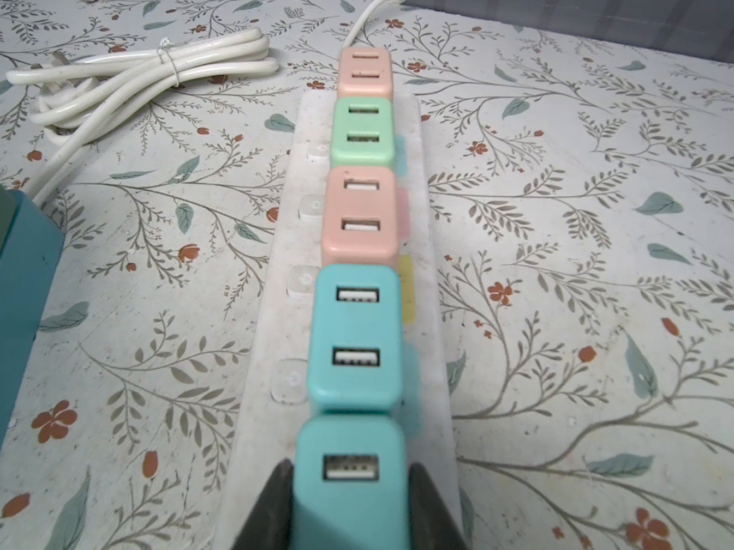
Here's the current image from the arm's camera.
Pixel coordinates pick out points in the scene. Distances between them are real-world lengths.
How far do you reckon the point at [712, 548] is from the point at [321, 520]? Somewhere around 0.162 m.
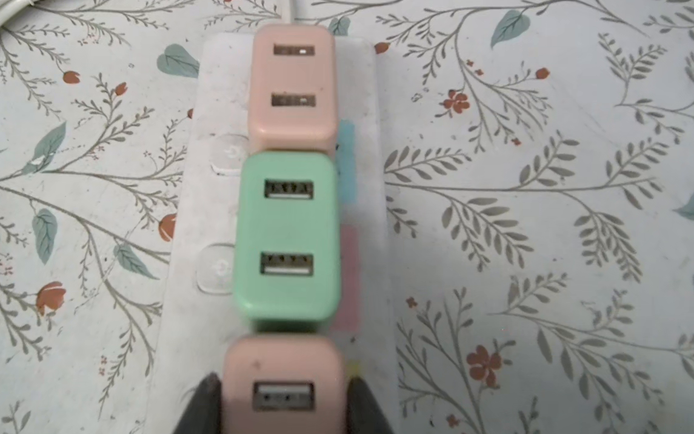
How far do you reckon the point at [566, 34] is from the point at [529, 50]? Somewhere around 0.026 m.
